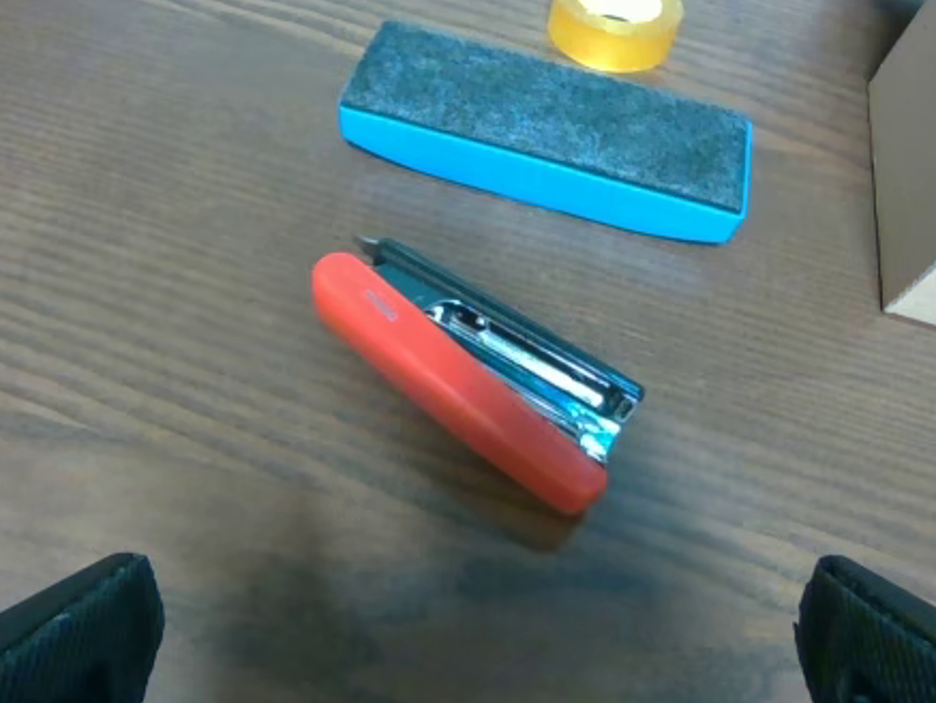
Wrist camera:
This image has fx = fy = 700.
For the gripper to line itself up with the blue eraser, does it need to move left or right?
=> right
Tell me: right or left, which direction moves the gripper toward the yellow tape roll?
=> right
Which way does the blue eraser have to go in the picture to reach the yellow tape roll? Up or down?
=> up
